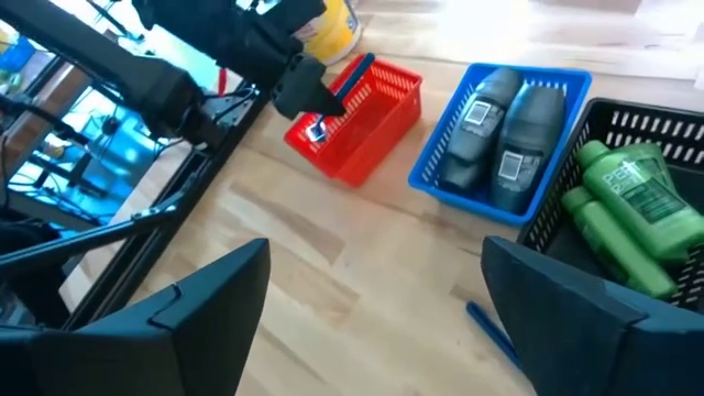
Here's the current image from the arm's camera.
**Which sits in front relative to the camera, the spot at pixel (204,272) or the spot at pixel (498,282)?**
The spot at pixel (204,272)

**Distance, the spot at pixel (131,196) to the spot at pixel (113,66)? Don't use digits.**
Twelve inches

**Does the spot at pixel (306,135) lie farther from the camera than the spot at pixel (131,196)? Return a boolean.**
False

